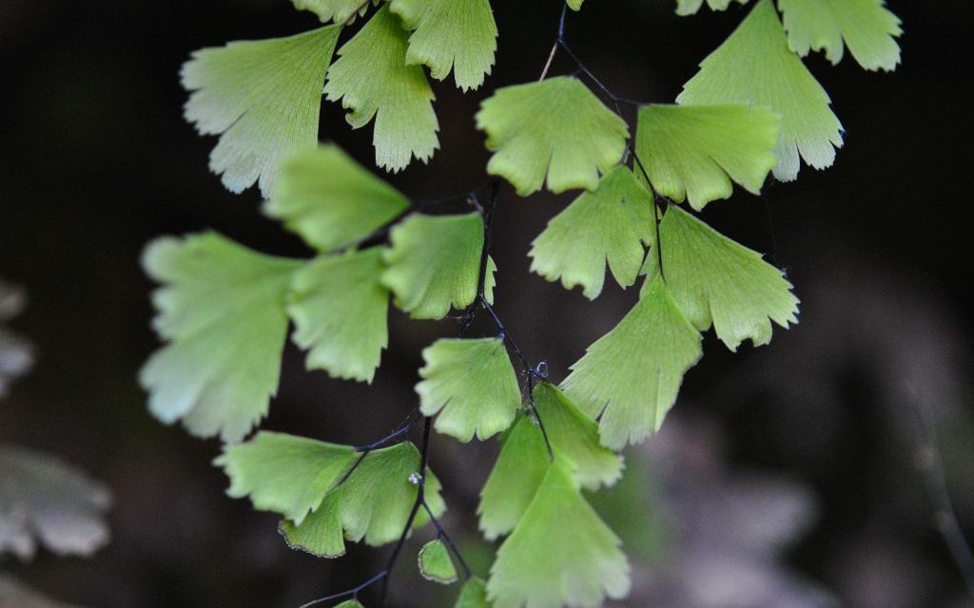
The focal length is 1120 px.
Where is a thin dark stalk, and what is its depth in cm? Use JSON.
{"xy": [412, 512], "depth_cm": 10.6}
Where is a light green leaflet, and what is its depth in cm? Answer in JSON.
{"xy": [215, 333], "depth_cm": 9.0}
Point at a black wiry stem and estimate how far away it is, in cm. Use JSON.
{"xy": [447, 541], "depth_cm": 10.5}
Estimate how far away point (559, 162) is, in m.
0.10
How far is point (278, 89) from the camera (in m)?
0.11
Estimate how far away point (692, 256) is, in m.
0.10
